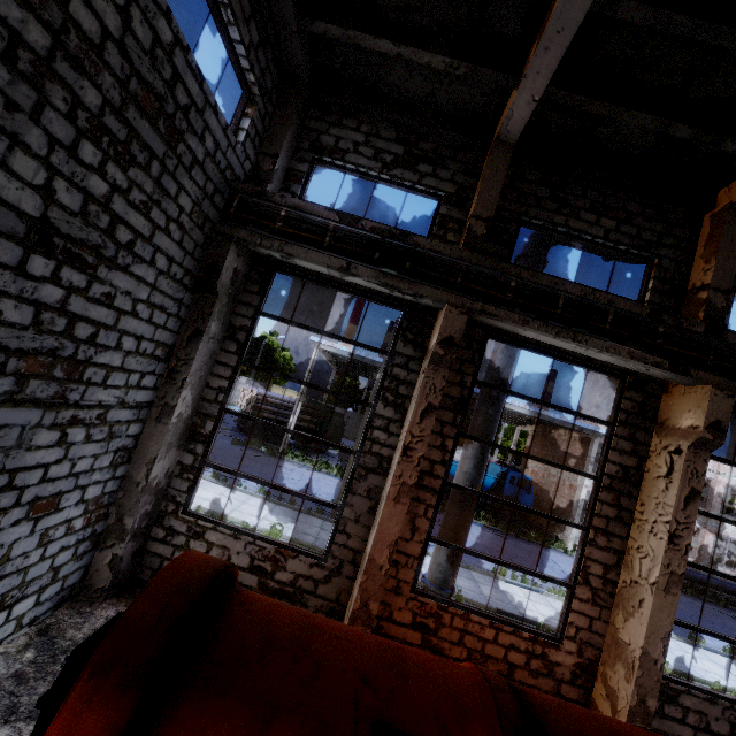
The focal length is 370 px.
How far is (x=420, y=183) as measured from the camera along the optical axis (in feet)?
25.1

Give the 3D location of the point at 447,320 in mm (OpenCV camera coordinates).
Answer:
(1367, -816, 6293)

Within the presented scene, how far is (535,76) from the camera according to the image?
5.82m

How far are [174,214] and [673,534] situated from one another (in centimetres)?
936

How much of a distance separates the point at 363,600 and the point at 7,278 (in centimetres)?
623

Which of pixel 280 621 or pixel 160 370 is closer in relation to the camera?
pixel 280 621

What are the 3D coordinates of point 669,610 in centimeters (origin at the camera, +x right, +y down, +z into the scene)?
(489, 392, 596)

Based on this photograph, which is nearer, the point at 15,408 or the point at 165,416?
the point at 15,408

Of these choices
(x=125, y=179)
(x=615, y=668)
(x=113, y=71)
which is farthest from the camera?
(x=615, y=668)

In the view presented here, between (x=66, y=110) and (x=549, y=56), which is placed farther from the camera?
(x=549, y=56)

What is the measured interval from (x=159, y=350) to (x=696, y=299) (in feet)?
32.3

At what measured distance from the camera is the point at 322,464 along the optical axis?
2400 centimetres

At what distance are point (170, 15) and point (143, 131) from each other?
1330 mm

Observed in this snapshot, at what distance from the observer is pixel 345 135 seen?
7.78 meters

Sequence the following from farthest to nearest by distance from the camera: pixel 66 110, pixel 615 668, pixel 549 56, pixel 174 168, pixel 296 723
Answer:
1. pixel 615 668
2. pixel 549 56
3. pixel 174 168
4. pixel 66 110
5. pixel 296 723

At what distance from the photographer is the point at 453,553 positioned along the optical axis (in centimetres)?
776

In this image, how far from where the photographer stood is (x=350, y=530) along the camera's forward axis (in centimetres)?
688

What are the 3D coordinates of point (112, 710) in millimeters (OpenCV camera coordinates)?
(-1757, 2350, 2527)

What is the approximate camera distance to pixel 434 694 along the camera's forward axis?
323 cm

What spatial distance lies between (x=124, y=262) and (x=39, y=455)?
2.56 metres

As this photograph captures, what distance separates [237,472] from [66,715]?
460 centimetres

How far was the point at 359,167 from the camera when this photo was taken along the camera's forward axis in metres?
7.70

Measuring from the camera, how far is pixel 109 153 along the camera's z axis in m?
4.06
